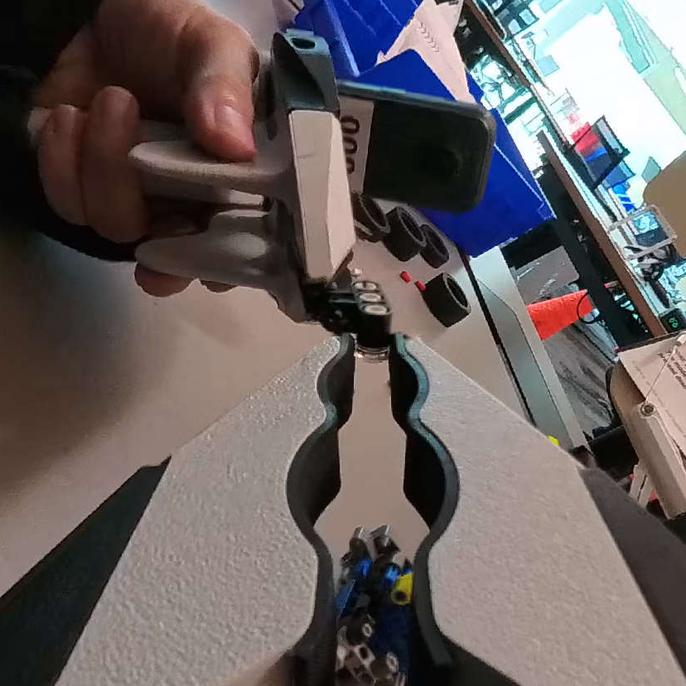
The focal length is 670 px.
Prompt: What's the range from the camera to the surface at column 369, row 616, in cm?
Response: 24.9 centimetres

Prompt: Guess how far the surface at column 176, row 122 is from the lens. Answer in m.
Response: 0.238 metres

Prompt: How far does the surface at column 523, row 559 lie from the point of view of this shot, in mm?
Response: 77 millimetres

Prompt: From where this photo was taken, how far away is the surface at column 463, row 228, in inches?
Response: 29.4 inches

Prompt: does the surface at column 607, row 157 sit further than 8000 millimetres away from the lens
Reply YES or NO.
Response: NO

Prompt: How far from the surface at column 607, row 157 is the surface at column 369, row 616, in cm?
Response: 477.7 centimetres

